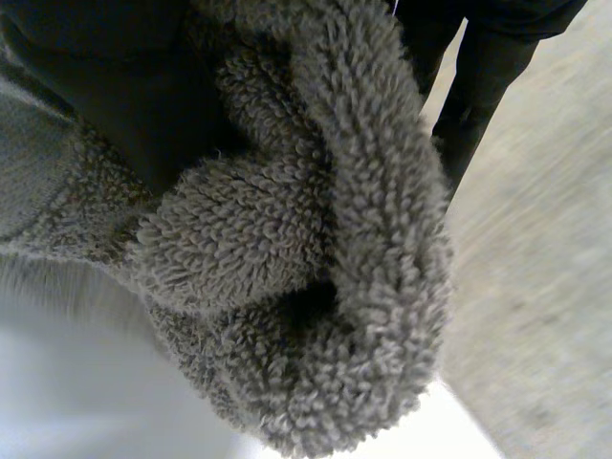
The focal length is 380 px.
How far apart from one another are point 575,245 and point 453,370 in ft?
0.767

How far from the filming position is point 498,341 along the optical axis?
51.2 centimetres

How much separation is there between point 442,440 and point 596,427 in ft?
0.687

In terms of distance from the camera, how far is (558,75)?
537mm

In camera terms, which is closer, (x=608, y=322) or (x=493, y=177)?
(x=608, y=322)

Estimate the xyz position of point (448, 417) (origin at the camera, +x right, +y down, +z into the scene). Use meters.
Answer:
(0.177, 0.232, 0.453)

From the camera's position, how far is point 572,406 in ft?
1.497

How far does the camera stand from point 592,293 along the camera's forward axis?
46.8cm

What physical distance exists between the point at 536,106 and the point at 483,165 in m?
0.110

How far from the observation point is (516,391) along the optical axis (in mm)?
490

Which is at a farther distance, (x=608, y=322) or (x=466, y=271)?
(x=466, y=271)

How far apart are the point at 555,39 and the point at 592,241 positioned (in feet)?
0.991

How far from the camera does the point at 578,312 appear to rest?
1.547 ft

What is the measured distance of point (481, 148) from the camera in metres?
0.574

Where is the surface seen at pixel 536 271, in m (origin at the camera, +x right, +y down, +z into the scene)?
(0.316, 0.060, 0.505)

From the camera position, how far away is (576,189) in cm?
49.9
